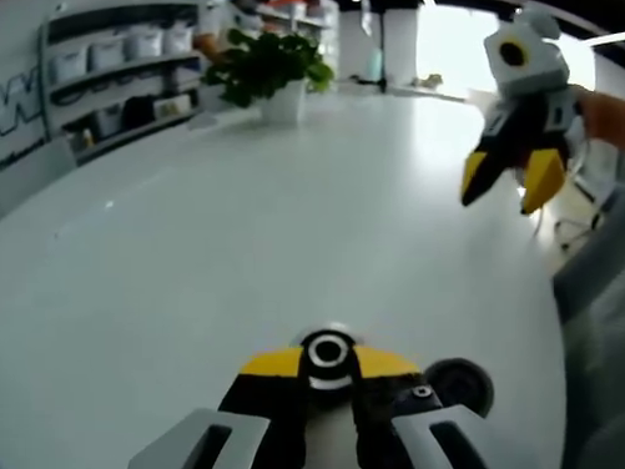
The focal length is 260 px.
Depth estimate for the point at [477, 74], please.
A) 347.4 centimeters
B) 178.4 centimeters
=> A
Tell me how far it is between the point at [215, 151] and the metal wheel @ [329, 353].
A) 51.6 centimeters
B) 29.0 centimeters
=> A
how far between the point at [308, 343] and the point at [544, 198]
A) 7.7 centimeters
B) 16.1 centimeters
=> B
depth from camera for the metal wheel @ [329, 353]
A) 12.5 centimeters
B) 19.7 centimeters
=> A
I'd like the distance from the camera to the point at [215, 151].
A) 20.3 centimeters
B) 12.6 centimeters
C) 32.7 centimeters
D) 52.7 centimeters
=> D
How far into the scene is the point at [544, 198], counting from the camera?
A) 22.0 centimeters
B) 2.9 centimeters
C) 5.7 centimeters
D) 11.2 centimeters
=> D
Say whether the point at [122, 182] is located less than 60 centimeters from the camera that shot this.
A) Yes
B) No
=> A
